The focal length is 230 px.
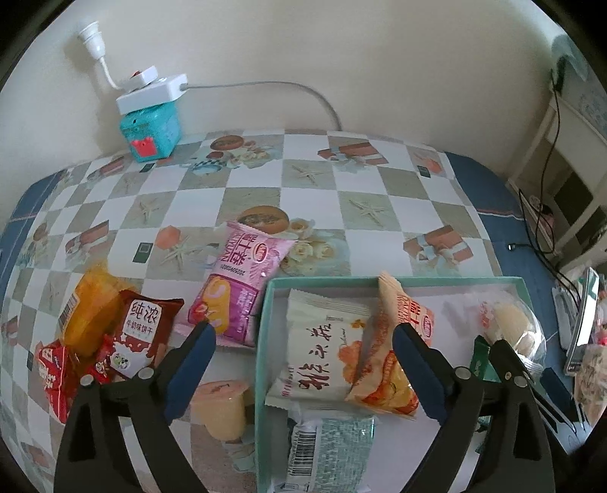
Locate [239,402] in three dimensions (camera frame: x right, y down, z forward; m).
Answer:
(-0.040, 0.091, 0.125)

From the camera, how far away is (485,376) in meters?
0.134

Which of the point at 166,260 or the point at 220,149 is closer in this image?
the point at 166,260

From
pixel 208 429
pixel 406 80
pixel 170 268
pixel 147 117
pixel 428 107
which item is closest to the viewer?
pixel 208 429

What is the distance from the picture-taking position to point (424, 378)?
0.238ft

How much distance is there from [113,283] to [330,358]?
19.0 centimetres

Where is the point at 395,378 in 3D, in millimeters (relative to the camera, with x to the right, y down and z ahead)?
(59, 75, 126)

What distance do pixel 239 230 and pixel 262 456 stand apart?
17.7 cm

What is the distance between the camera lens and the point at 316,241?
22.9 cm

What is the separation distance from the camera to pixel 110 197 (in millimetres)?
252

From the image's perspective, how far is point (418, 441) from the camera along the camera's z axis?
0.429 ft

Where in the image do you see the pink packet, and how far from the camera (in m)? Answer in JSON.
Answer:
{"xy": [242, 288], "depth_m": 0.159}

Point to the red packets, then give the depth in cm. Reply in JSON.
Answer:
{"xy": [140, 334], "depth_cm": 14.3}

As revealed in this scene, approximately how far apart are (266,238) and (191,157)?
0.224 metres

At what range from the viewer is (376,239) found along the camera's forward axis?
0.235 meters

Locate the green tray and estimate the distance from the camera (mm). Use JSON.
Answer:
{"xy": [267, 308], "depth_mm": 163}

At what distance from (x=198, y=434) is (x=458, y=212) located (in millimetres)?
390

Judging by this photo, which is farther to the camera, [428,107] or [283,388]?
[428,107]

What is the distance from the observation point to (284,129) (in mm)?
342

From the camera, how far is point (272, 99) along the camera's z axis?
303 millimetres
